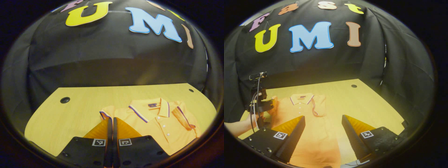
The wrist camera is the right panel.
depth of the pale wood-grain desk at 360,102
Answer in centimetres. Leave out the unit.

46.7

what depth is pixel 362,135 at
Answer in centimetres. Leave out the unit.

6.6

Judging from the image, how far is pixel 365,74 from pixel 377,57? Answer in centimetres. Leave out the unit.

25.5

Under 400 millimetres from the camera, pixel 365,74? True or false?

false

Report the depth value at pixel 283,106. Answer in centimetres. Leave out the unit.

36.3

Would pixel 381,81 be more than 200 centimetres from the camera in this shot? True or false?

false

